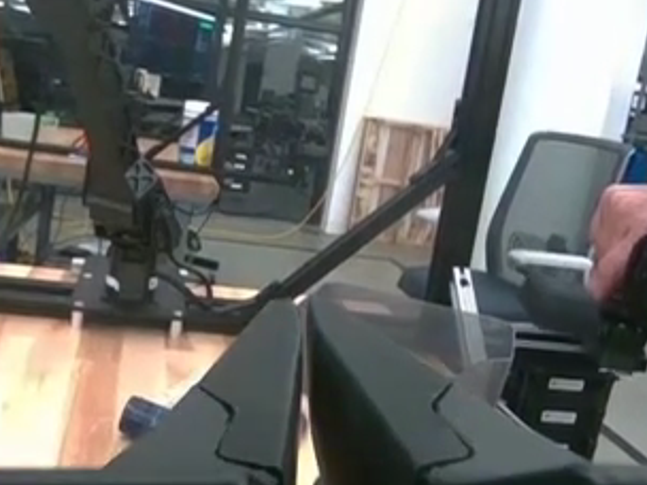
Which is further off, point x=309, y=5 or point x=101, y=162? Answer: Point x=309, y=5.
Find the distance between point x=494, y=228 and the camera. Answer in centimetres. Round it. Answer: 268 centimetres.
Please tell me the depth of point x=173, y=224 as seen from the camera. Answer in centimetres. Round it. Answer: 74 centimetres.
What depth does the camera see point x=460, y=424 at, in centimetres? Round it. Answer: 7 centimetres.
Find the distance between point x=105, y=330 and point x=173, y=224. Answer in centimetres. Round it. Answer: 13 centimetres.
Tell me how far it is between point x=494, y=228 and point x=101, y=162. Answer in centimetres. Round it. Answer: 218 centimetres.
